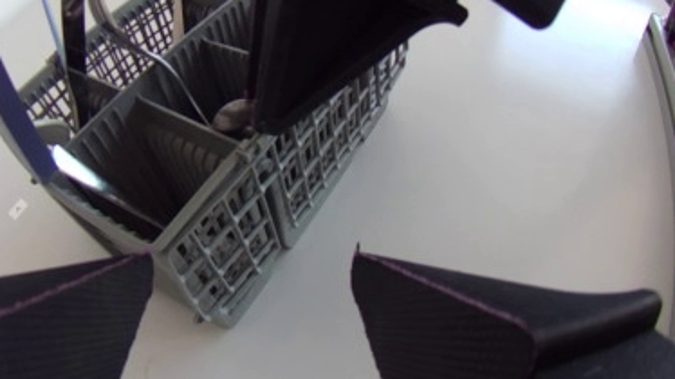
Comparing the spot at pixel (338,313) with the spot at pixel (116,197), the object at greater depth is the spot at pixel (338,313).
Of the two, the spot at pixel (414,47) and the basket at pixel (233,204), the one nearest the camera is the basket at pixel (233,204).
In this image, the depth of the spot at pixel (273,150) is roughly 168mm.
Comparing the spot at pixel (91,168) with the spot at pixel (347,27), the nearer to the camera is the spot at pixel (347,27).
Measured from the camera, the spot at pixel (504,277) is 241mm away.
